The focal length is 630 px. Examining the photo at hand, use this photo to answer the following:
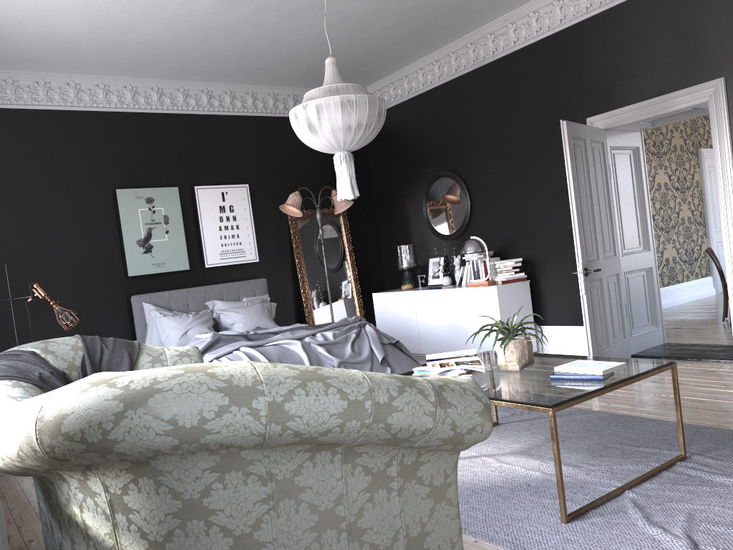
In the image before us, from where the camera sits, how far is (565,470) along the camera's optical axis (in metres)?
3.64

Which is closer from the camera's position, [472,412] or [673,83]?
[472,412]

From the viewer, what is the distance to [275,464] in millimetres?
1727

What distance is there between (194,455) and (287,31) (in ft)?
20.1

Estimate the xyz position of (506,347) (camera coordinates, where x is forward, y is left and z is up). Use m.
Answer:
(3.83, -0.85, -0.36)

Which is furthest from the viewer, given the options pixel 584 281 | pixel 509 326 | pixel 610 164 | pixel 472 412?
pixel 610 164

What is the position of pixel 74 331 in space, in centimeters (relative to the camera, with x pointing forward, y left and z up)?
(730, 335, -51)

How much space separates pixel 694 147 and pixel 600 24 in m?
5.56

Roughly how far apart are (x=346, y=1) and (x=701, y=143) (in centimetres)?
766

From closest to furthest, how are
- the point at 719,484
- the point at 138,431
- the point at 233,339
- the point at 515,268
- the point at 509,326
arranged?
the point at 138,431, the point at 719,484, the point at 509,326, the point at 233,339, the point at 515,268

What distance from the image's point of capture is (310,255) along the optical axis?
9039mm

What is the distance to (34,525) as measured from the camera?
3889 mm

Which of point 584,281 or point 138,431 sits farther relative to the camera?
point 584,281

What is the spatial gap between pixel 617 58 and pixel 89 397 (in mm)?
6263

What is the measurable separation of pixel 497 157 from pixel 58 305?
5213mm

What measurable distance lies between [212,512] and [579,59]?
636 centimetres

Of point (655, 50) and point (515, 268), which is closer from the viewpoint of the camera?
point (655, 50)

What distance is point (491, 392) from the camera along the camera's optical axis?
338 centimetres

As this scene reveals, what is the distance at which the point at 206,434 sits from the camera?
1.49m

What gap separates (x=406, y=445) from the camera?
1827 mm

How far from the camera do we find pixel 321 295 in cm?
905

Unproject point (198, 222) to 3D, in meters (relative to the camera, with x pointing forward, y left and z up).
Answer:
(8.14, 2.15, 0.84)

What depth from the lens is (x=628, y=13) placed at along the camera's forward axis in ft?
20.2
